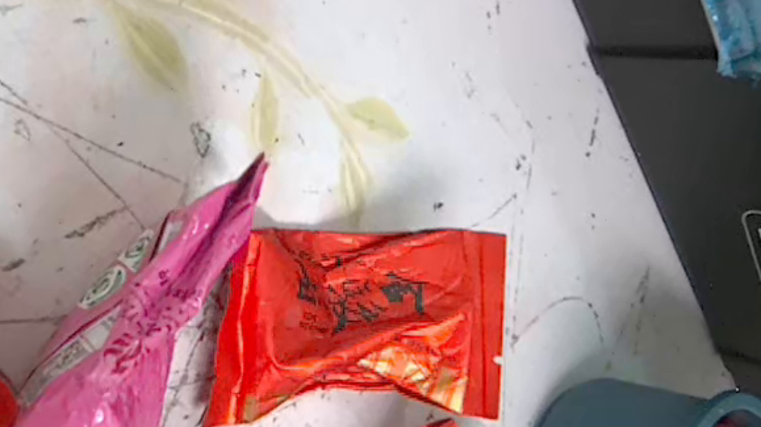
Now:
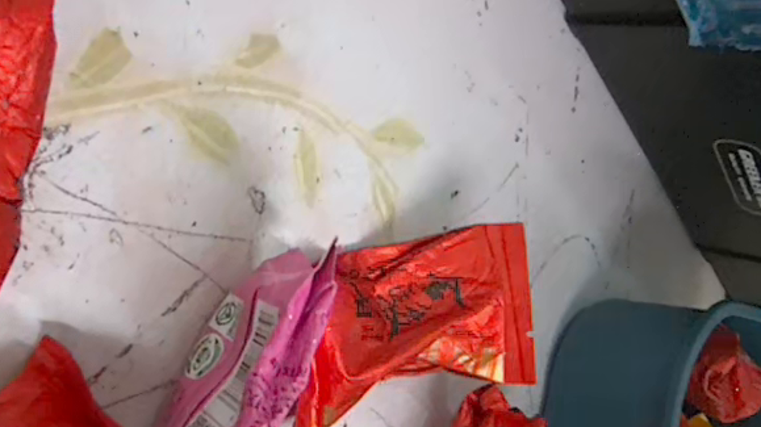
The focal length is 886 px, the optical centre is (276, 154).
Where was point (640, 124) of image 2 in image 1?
[661, 185]
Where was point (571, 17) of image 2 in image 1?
[593, 49]
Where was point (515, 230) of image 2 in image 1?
[496, 242]
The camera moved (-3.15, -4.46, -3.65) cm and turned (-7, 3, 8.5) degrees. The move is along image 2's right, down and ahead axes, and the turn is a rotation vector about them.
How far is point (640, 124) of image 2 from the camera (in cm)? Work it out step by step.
Match in image 1: (661, 185)
Lens distortion: small
Without the rotation = (661, 185) rotated by (7, -3, -8.5) degrees = (602, 24)
Shift in y = 24 − 124 = -100 px
Pixels from centre = 24 − 154 = -130 px
Depth = (focal length × move down − pixels from centre × move ahead) / shift = (886 × (-4.46) − (-130) × (-3.65)) / (-100) = (-3951.56 − 474.5) / (-100) = -4426.06 / (-100) = 44.3 cm
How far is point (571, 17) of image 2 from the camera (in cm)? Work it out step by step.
Match in image 1: (593, 49)
Lens distortion: small, but non-square pixels can throw off triangulation
Depth ≈ 39.7 cm
